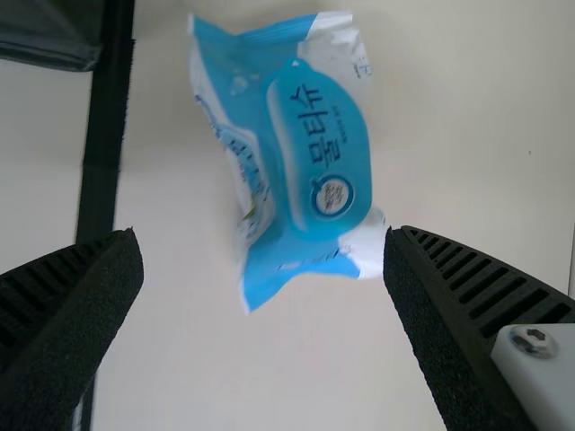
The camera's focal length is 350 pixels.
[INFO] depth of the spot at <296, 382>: 212 millimeters
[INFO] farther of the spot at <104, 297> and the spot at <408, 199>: the spot at <408, 199>
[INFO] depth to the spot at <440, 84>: 228 millimeters
